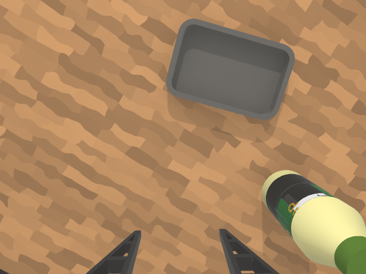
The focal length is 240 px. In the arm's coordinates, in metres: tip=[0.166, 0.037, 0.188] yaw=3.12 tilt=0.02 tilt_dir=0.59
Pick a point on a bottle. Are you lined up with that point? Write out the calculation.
Bottle: pixel (317, 221)
Spot straight below the gripper: (181, 178)
Error right in the picture ~ 0.105 m
Error up in the picture ~ -0.004 m
Picture right, in the arm's axes = (cos(yaw), sin(yaw)) = (cos(3.12), sin(3.12)) = (-1.000, 0.022)
Picture up, in the arm's axes = (-sin(yaw), cos(yaw)) = (-0.022, -1.000)
Move = error right * picture right + error up * picture up = 0.105 * (-1.000, 0.022) + (-0.004) * (-0.022, -1.000) = (-0.105, 0.006) m
Target = tip + move = (0.166, 0.037) + (-0.105, 0.006) = (0.061, 0.043) m
Distance to move = sqrt((-0.105)**2 + 0.006**2) = 0.105 m
Lined up (within 0.02 m)? 0.105 >= 0.02, so no
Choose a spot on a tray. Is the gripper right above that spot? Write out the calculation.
Tray: pixel (229, 70)
Spot straight below the gripper: (181, 178)
Error right in the picture ~ 0.054 m
Error up in the picture ~ 0.122 m
Picture right, in the arm's axes = (cos(yaw), sin(yaw)) = (cos(3.12), sin(3.12)) = (-1.000, 0.022)
Picture up, in the arm's axes = (-sin(yaw), cos(yaw)) = (-0.022, -1.000)
Move = error right * picture right + error up * picture up = 0.054 * (-1.000, 0.022) + 0.122 * (-0.022, -1.000) = (-0.057, -0.121) m
Target = tip + move = (0.166, 0.037) + (-0.057, -0.121) = (0.109, -0.084) m
Distance to move = sqrt((-0.057)**2 + (-0.121)**2) = 0.134 m
Lined up (within 0.02 m)? 0.134 >= 0.02, so no
